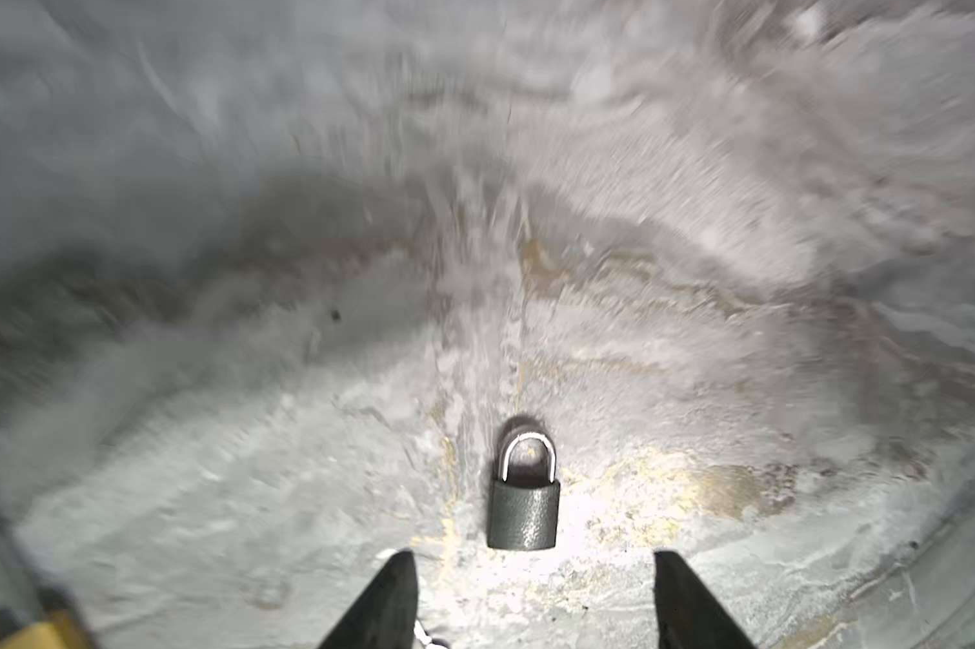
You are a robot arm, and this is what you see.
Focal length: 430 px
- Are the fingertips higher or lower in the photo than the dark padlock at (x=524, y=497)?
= lower
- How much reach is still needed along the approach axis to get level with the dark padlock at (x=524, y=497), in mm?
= 81
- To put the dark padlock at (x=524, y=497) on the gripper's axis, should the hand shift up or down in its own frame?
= down
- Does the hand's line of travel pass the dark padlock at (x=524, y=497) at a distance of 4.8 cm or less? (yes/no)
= no
